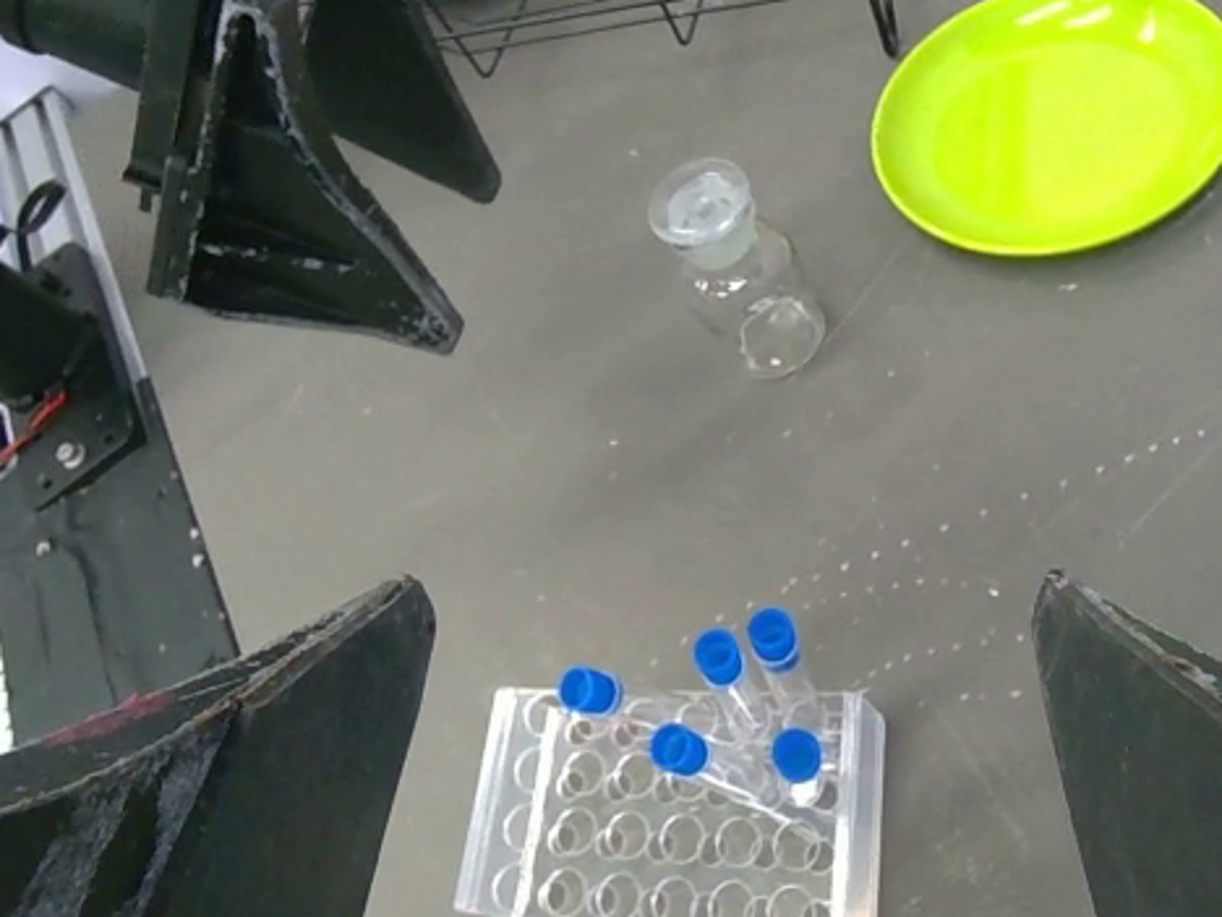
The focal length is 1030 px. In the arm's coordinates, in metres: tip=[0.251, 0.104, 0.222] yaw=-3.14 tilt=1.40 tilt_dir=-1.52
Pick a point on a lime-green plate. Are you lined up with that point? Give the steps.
Lime-green plate: at (1066, 108)
Spot straight below the gripper: (936, 849)
Error right in the image: about 0.083 m
Error up in the image: about 0.295 m
Image right, in the arm's axes = (cos(yaw), sin(yaw)) = (cos(-3.14), sin(-3.14)) = (-1.000, -0.002)
Image up, in the arm's axes = (-sin(yaw), cos(yaw)) = (0.002, -1.000)
Move = error right * image right + error up * image up = 0.083 * (-1.000, -0.002) + 0.295 * (0.002, -1.000) = (-0.082, -0.295) m
Goal = tip + move = (0.251, 0.104) + (-0.082, -0.295) = (0.169, -0.191) m
Distance to move = sqrt((-0.082)^2 + (-0.295)^2) = 0.306 m
Lined up (within 0.02 m)? 0.306 >= 0.02, so no
